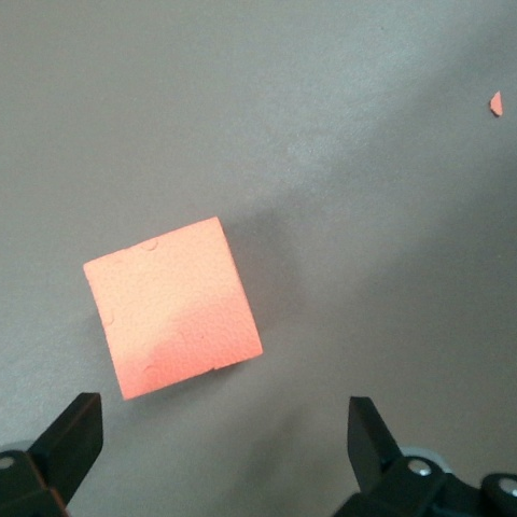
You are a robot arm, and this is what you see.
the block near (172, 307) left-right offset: Left: 21mm.
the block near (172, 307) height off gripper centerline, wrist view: Up: 44mm.
